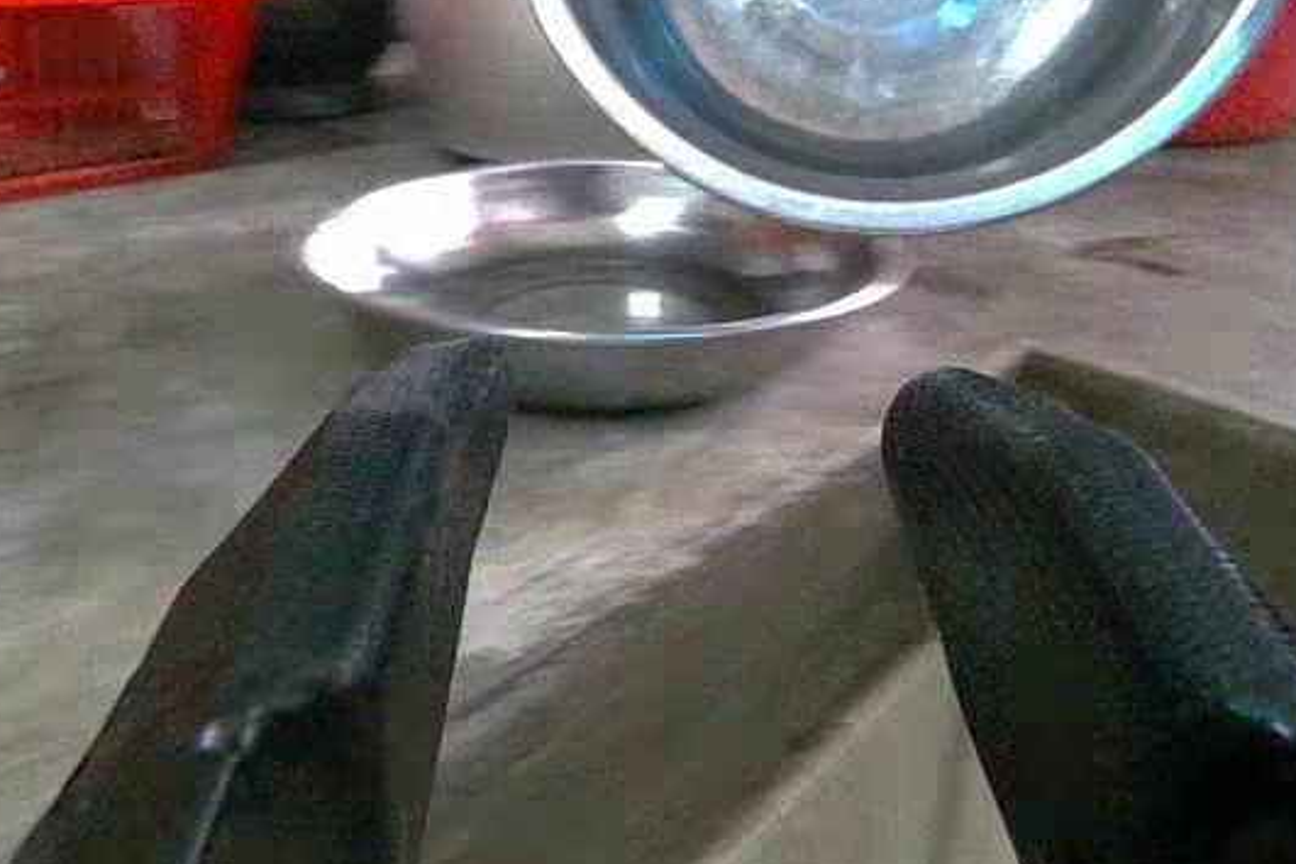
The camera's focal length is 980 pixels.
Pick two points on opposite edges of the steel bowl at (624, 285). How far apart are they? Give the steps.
True span ≈ 14.2 cm
Edges: (328, 285), (901, 285)
Span in the image = 901 - 328 = 573 px
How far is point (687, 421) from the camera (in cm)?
23.8
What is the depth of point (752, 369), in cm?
22.9
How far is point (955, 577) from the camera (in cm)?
8.7
